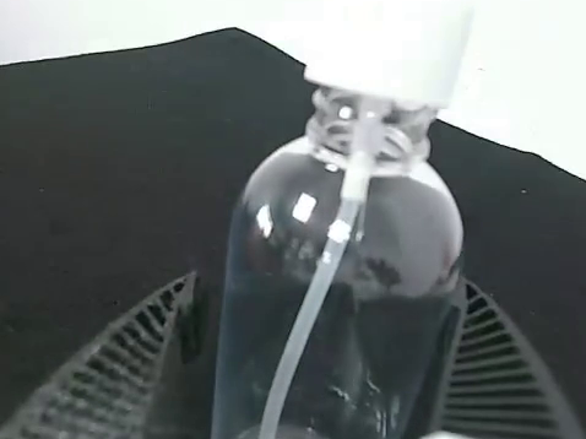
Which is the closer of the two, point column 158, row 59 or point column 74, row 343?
Point column 74, row 343.
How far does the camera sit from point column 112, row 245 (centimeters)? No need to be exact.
20 centimetres.
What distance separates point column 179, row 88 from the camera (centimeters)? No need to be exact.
32 centimetres.
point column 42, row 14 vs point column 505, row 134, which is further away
Point column 42, row 14.
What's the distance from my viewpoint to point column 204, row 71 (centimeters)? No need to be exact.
35 centimetres.
